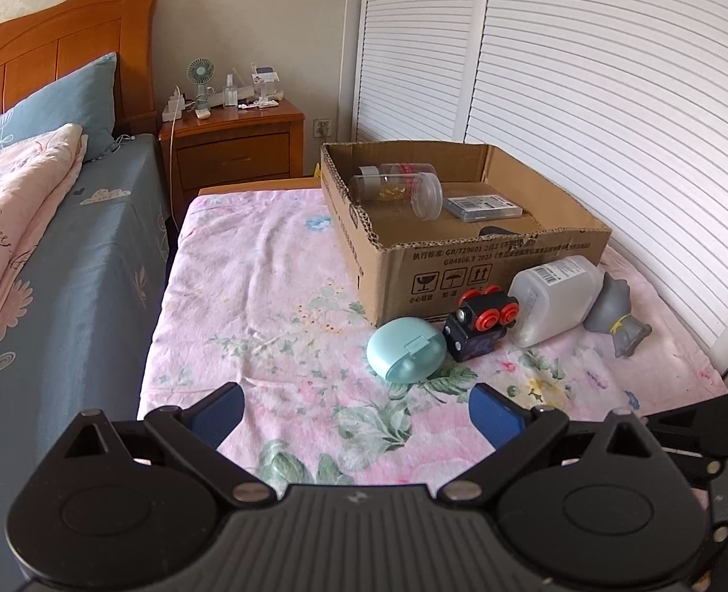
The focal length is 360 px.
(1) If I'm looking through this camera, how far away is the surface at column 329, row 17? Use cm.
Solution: Approx. 114.2 centimetres
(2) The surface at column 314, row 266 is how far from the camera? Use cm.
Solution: Approx. 33.6 centimetres
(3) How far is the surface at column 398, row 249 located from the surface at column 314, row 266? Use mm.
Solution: Approx. 126 millimetres
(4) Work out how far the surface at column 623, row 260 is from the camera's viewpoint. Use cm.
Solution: Approx. 39.5 centimetres
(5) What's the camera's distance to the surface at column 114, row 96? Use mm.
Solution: Approx. 841 millimetres
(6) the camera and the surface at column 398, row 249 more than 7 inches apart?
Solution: Yep
